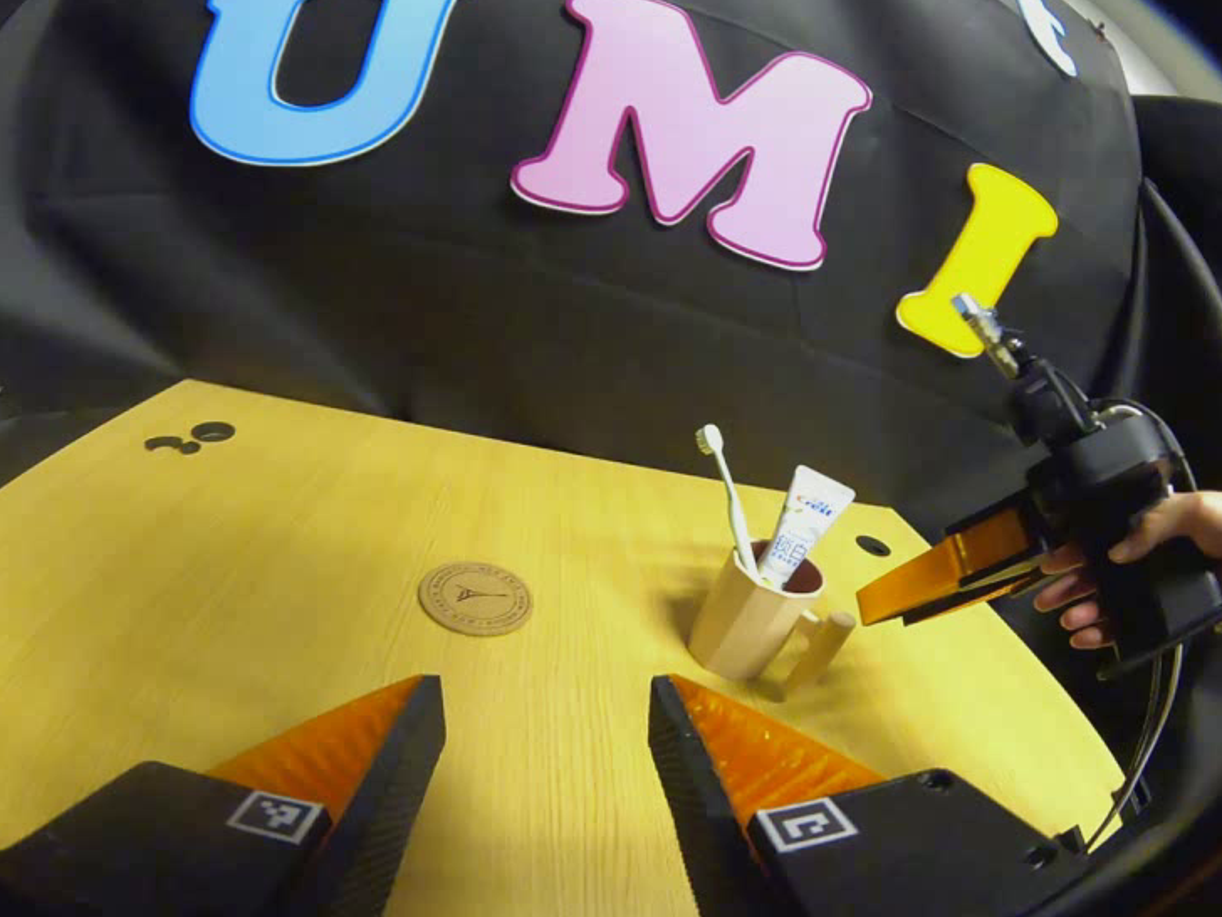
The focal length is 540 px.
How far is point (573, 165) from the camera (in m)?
0.477
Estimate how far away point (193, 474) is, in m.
0.445
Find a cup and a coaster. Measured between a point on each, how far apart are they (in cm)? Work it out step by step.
Cup: pixel (746, 617), depth: about 34.8 cm
Coaster: pixel (475, 597), depth: about 39.8 cm
Offset in the image plane: about 19.7 cm
Depth offset = 39.8 - 34.8 = 5.0 cm
Straight-line distance = sqrt(offset in the image plane^2 + depth offset^2) = sqrt(19.7^2 + 5.0^2) = 20.3 cm
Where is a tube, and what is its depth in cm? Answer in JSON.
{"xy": [803, 523], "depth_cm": 37.6}
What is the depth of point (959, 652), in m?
0.423
